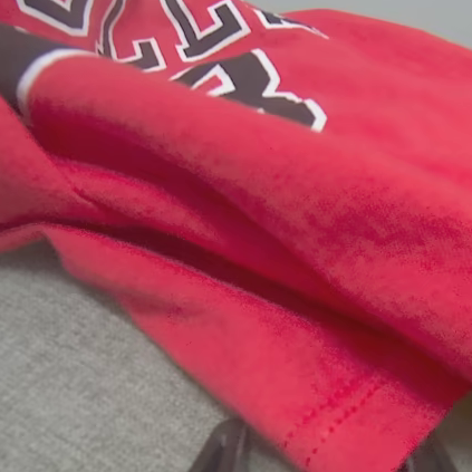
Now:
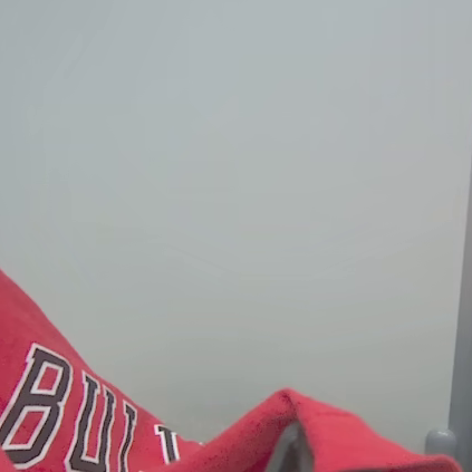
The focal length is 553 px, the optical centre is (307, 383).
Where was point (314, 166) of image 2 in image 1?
out of view
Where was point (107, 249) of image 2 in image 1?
out of view
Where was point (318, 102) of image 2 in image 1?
out of view
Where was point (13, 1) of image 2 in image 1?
out of view
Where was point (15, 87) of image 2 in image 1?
out of view
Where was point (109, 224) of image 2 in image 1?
out of view
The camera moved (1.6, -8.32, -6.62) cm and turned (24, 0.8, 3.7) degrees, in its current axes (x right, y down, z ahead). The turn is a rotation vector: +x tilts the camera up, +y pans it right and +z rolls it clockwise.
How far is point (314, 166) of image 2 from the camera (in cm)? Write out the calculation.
Match in image 1: out of view, so can't triangulate
Estimated depth ≈ 63.0 cm
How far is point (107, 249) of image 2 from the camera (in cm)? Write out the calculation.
Match in image 1: out of view, so can't triangulate
Estimated depth ≈ 83.2 cm
